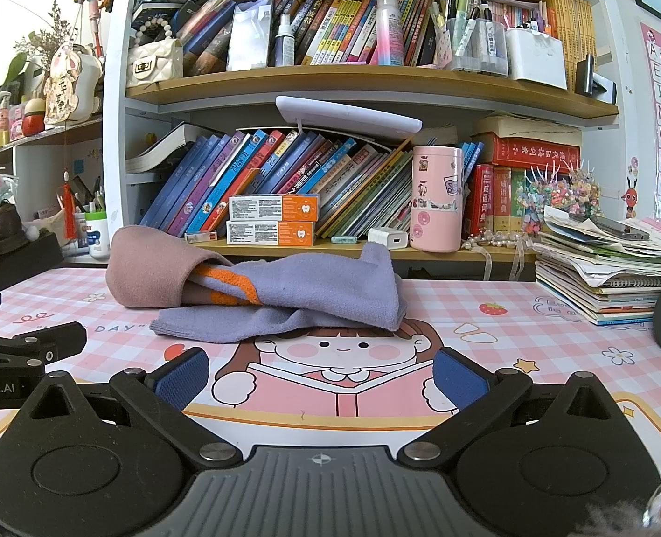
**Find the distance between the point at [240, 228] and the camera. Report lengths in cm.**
It's about 55.9 centimeters away.

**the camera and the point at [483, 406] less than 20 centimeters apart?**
Yes.

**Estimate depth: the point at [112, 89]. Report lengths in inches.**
The camera is 18.5 inches from the point at [112, 89].

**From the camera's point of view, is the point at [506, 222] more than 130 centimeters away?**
No.

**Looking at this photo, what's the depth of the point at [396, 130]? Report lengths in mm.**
It's roughly 490 millimeters from the lens.

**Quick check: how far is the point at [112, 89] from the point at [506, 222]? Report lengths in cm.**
77.2 centimeters or so.

